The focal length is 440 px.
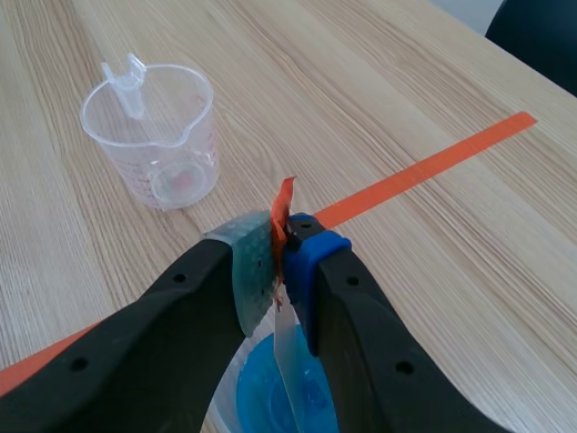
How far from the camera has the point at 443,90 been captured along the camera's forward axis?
449mm

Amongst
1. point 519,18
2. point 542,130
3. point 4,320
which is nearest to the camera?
point 4,320

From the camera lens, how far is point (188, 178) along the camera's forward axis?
0.343 meters

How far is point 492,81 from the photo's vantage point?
0.453m

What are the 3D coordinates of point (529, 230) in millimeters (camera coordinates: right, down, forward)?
(198, 11, 340)

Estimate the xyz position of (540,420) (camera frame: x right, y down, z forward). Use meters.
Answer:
(0.159, 0.129, 0.259)

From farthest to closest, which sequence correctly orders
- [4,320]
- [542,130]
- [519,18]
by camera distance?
[519,18]
[542,130]
[4,320]

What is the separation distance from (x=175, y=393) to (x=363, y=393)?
0.037 m

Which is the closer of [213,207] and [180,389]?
[180,389]

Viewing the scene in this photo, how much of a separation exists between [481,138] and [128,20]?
1.493 ft

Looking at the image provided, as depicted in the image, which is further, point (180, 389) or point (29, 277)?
point (29, 277)

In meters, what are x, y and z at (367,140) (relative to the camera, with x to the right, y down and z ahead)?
(0.076, -0.073, 0.413)

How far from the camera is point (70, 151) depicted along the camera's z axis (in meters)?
0.430

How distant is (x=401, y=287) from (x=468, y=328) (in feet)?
0.182

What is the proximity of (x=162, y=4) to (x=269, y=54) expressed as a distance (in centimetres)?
18.9

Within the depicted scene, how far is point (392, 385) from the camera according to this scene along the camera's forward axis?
0.061 meters

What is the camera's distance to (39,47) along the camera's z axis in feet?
1.773

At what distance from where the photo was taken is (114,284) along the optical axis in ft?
1.116

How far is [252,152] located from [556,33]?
410 mm

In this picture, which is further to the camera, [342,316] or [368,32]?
[368,32]

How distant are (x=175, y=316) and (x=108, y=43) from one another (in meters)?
0.544

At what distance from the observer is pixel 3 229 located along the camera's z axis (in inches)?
14.92

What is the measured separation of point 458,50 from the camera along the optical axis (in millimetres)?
488
